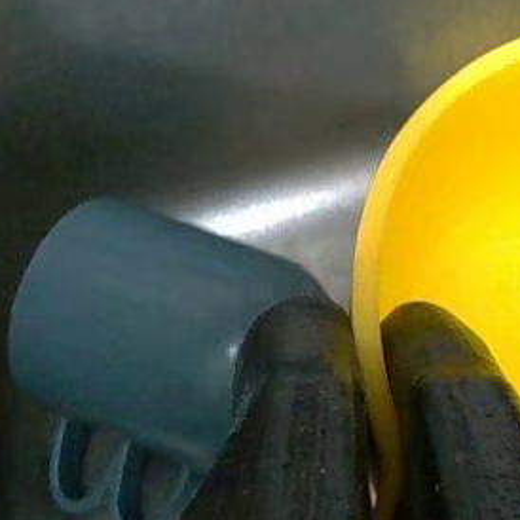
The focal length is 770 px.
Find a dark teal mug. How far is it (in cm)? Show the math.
Position in the image: (137, 336)
Edge pixels: (47, 472), (210, 232)
Size in pixels = √((210 - 47)² + (472 - 232)²) = 290 px
Actual size ≈ 10.0 cm
Distance = focal length · actual size / size in pixels = 770 · 10.0 / 290 = 26.6 cm
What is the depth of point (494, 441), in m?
0.067
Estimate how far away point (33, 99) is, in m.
0.258
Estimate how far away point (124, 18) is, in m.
0.257
